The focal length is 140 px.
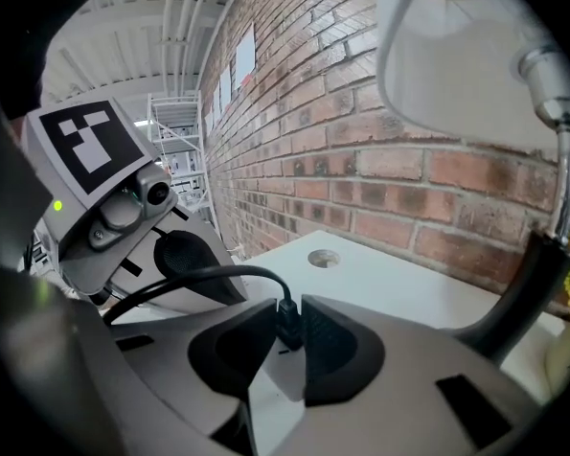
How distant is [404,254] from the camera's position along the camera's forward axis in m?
0.208

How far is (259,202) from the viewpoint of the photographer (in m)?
0.616

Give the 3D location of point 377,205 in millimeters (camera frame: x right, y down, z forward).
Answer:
(167, -40, 229)

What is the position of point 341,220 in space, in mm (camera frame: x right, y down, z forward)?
(126, -15, 306)

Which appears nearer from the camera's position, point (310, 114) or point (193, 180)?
point (310, 114)

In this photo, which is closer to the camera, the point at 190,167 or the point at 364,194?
the point at 364,194

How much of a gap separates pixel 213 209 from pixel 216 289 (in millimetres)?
1767

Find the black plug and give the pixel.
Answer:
(289, 321)

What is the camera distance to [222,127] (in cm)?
79.6

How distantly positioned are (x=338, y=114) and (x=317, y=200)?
0.199m

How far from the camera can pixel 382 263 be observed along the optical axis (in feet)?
0.693

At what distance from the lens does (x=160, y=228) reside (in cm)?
8.8

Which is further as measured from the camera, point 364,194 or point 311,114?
point 311,114

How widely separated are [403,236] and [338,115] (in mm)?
259

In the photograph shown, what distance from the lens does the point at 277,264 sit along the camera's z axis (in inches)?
9.66

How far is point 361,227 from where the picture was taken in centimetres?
27.0

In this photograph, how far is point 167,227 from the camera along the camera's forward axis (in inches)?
3.66

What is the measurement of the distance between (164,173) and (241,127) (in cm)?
66.4
